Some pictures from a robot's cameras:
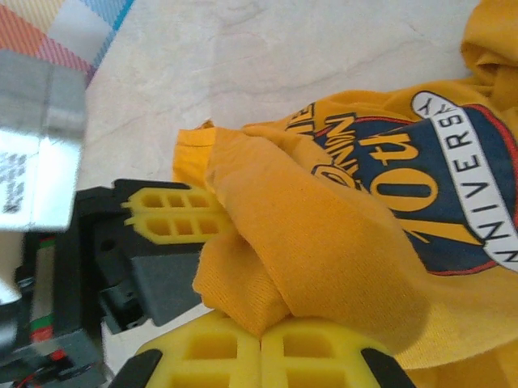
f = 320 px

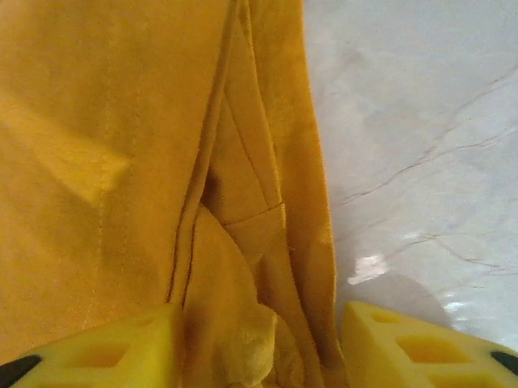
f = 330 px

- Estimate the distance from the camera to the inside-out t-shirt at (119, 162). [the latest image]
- roughly 3.9 inches
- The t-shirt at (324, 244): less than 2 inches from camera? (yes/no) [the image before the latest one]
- no
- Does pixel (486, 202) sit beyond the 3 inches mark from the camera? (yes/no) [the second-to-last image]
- yes
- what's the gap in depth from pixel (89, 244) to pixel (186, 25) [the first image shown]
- roughly 13.6 inches
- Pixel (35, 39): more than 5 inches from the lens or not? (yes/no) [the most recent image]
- no
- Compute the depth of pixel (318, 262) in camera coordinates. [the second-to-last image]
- roughly 3.2 inches
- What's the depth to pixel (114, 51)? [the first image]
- roughly 22.1 inches
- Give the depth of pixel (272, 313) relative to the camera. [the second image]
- roughly 3.4 inches
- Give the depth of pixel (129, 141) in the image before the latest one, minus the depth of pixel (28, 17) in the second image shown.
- 14.4 inches
